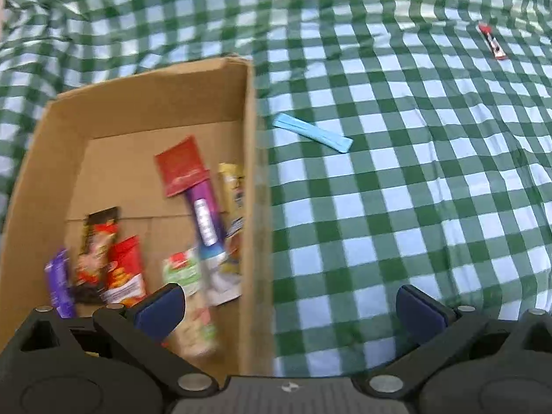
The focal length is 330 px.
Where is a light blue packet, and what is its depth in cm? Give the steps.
Location: (313, 132)
Endpoints: (273, 117), (350, 148)
Apparent size = √((350 − 273)² + (148 − 117)²) = 83 px
True size ≈ 11.4 cm
Depth = focal length × true size / apparent size = 330 × 11.4 / 83 = 45.3 cm
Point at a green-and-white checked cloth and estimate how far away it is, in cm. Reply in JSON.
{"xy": [433, 187], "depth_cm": 37.9}
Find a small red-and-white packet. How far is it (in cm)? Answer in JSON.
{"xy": [493, 43], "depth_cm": 48.0}
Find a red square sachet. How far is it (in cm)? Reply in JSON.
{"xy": [182, 165], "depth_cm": 37.1}
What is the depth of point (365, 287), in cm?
33.3
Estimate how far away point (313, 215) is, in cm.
37.8
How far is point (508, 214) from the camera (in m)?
0.353
